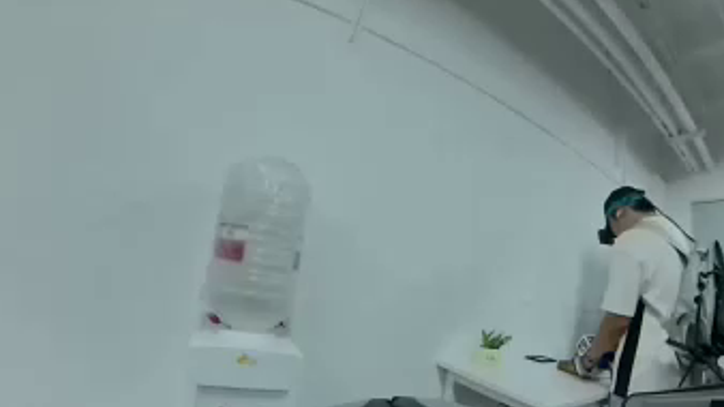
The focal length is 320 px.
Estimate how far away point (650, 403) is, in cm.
16.8
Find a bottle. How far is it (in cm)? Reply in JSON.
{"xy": [258, 236], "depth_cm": 83.5}
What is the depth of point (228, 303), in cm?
80.5
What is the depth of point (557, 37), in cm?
215.3
